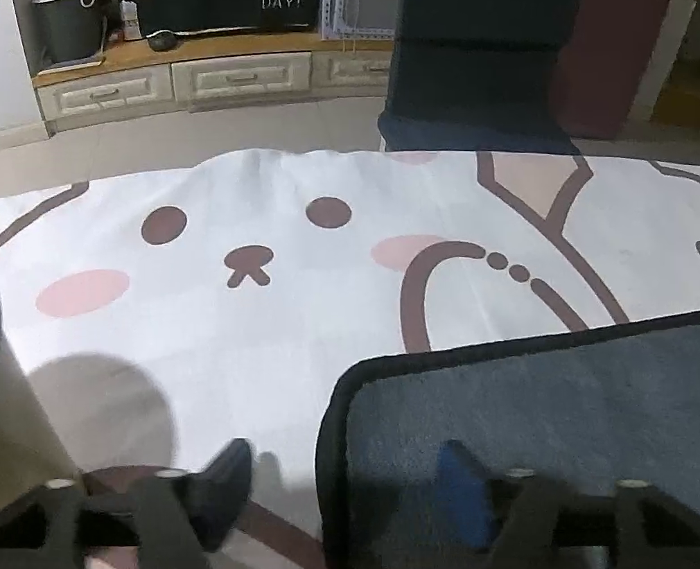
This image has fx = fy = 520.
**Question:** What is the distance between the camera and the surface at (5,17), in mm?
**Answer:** 1266 mm

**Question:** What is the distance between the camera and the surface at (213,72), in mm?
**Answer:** 1645 mm

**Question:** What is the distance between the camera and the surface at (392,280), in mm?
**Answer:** 253 mm

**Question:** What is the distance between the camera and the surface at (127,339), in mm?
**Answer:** 217 mm

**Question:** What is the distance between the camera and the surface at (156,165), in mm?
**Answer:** 1525 mm

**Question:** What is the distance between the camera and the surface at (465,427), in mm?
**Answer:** 193 mm

